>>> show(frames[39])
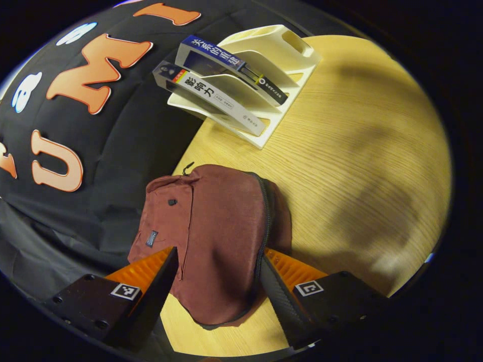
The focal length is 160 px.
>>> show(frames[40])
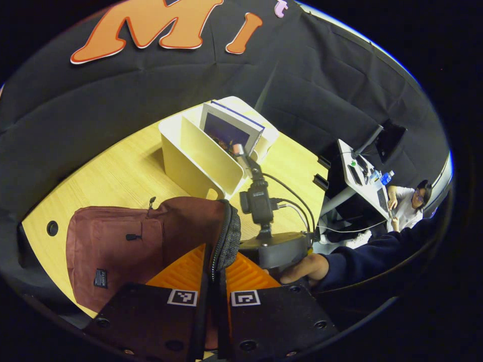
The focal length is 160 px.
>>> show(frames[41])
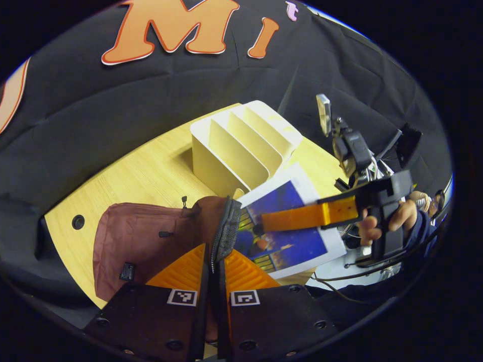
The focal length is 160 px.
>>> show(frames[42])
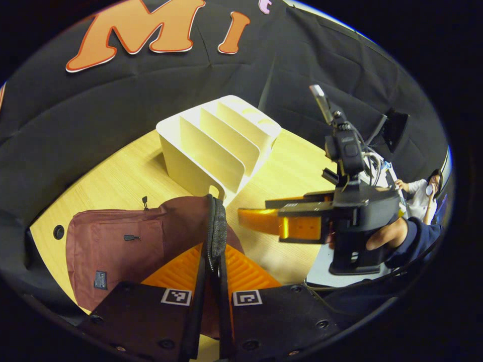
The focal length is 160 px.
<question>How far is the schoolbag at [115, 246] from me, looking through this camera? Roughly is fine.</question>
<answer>About 21 centimetres</answer>
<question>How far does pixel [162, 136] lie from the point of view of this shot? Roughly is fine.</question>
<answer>About 31 centimetres</answer>
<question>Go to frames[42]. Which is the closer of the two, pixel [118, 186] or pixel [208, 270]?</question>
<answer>Pixel [208, 270]</answer>
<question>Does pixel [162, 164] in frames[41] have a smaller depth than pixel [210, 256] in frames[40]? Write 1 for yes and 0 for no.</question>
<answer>0</answer>
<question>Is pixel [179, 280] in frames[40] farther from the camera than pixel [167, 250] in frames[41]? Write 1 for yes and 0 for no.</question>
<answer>0</answer>
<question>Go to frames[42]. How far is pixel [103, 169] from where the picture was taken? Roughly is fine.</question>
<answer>About 39 centimetres</answer>
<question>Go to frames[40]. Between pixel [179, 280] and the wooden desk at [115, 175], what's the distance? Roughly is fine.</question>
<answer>About 46 centimetres</answer>
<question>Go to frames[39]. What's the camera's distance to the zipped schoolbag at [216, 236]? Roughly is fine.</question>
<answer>About 19 centimetres</answer>
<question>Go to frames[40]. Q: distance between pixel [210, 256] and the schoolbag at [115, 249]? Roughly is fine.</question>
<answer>About 25 centimetres</answer>
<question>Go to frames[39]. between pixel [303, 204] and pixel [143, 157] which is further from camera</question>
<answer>Pixel [143, 157]</answer>
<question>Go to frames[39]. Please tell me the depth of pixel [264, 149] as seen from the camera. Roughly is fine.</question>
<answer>About 28 centimetres</answer>
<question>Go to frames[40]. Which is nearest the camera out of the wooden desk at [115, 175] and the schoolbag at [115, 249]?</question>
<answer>The schoolbag</answer>
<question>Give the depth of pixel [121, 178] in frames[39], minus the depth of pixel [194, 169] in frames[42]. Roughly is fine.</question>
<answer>19 centimetres</answer>
